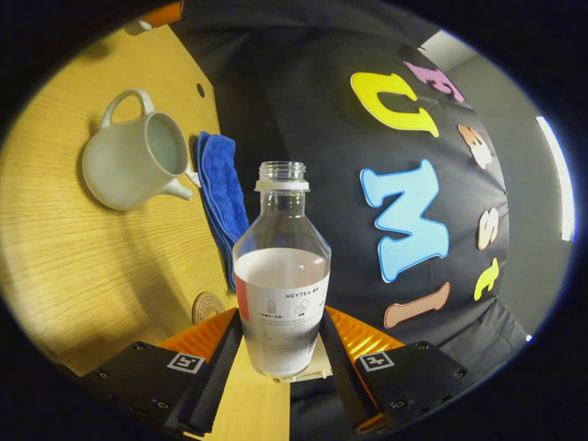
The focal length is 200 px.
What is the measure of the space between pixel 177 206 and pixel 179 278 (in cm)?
10.6

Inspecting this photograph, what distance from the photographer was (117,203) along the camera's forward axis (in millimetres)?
99

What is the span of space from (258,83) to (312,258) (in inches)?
26.98

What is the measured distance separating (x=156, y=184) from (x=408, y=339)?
92.7cm

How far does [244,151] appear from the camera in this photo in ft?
1.688

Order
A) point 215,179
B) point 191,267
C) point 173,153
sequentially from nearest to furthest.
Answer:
point 173,153
point 191,267
point 215,179

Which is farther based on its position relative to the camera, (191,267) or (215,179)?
(215,179)

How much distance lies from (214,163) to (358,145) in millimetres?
405

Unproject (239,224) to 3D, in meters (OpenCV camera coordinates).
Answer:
(-0.111, 0.009, 0.393)

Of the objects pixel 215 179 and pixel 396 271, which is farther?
pixel 396 271

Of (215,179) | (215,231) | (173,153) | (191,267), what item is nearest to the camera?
(173,153)

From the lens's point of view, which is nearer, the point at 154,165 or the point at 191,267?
the point at 154,165

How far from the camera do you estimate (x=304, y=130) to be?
1.678 feet

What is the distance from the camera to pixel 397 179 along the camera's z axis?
20.72 inches

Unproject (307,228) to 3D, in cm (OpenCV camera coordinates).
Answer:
(0.7, 0.4, 10.1)

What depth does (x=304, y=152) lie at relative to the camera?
20.29 inches

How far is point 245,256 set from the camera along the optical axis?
0.094 meters

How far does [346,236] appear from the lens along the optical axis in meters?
0.527

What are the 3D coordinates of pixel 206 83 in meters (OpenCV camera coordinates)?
(-0.288, -0.545, 0.467)

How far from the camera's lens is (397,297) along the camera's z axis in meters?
0.545

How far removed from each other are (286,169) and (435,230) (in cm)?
66.6

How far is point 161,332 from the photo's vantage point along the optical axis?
0.111m

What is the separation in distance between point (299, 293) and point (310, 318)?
0.083ft
